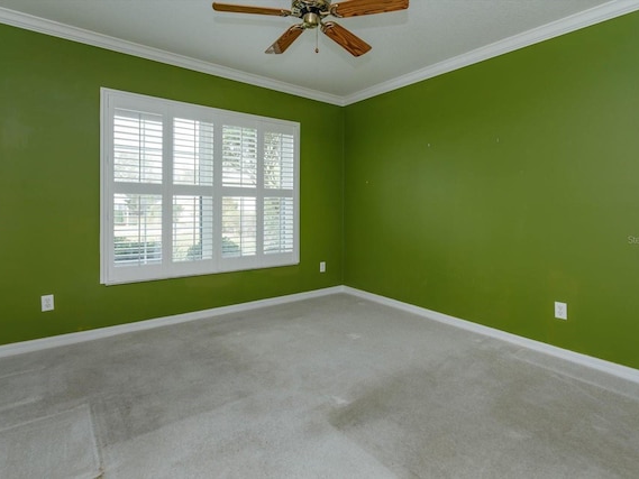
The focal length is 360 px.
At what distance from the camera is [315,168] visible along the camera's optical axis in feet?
15.0

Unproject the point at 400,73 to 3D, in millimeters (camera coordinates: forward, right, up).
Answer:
(3828, 849, 1750)

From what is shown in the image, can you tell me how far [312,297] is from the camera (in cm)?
458

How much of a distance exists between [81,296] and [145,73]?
6.80 feet

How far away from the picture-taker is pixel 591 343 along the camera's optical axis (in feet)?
8.94

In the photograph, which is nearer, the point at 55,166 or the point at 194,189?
the point at 55,166

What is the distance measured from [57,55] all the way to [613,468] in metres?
4.43

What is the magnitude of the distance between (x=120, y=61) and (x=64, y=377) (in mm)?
2622

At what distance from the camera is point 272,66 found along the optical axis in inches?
143

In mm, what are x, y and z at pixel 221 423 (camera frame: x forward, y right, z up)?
(1925, -524, -987)

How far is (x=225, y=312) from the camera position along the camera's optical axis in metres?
3.88

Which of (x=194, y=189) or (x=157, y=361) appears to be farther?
(x=194, y=189)

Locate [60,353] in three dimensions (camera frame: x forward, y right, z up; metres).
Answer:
(2.78, -2.03, -0.90)

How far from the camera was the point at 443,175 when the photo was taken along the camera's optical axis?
368cm

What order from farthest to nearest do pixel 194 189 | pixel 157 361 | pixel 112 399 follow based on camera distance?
pixel 194 189
pixel 157 361
pixel 112 399

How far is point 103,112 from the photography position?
3.06 metres

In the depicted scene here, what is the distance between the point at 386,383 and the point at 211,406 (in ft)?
3.68

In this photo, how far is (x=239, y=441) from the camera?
70.1 inches

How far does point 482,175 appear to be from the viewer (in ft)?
11.0

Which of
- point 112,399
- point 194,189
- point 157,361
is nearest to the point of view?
point 112,399

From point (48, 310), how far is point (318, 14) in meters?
3.00

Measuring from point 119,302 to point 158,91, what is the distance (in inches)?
77.9

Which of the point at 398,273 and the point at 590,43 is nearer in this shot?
the point at 590,43
